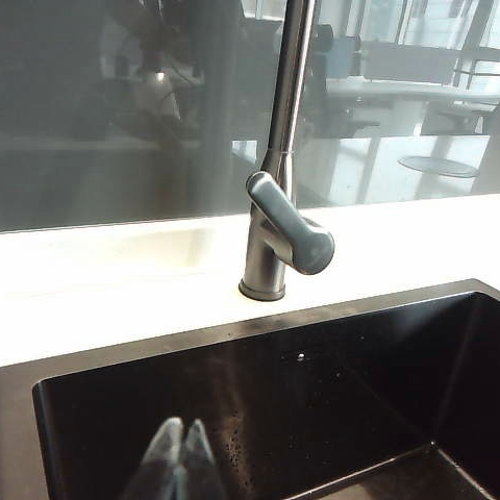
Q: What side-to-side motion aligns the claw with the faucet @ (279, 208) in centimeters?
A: Right by 4.3 cm
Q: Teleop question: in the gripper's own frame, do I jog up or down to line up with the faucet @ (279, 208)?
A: Down
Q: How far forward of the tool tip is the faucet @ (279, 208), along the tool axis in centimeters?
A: 26.1 cm
